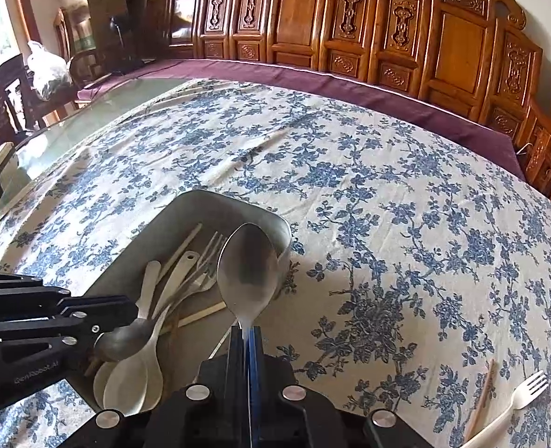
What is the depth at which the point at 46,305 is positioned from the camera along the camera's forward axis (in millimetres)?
133

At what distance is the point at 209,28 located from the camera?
128.0 cm

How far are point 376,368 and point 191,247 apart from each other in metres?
0.211

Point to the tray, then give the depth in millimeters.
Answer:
(194, 204), 279 millimeters

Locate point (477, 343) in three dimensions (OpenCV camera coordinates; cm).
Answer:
(20.5, 10.6, 21.5)

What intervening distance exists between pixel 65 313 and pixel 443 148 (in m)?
0.593

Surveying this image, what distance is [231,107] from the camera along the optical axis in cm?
55.0

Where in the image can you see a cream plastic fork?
(517, 401)

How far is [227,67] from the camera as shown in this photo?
1170 millimetres

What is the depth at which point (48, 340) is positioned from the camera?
0.094 m

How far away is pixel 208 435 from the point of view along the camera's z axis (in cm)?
5.9

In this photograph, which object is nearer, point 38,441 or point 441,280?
point 38,441

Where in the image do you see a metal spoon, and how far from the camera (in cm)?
(248, 272), 13.5 cm

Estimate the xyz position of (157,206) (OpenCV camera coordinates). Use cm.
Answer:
(-14.7, -2.5, 34.0)

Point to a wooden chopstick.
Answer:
(482, 398)

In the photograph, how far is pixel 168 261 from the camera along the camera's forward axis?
0.889 ft

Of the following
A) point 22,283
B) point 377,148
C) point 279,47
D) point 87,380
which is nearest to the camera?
point 22,283

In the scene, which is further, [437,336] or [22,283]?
[437,336]

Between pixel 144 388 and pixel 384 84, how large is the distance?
1.254 metres

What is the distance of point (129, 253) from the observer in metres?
0.227

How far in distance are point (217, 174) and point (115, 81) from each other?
1271 mm
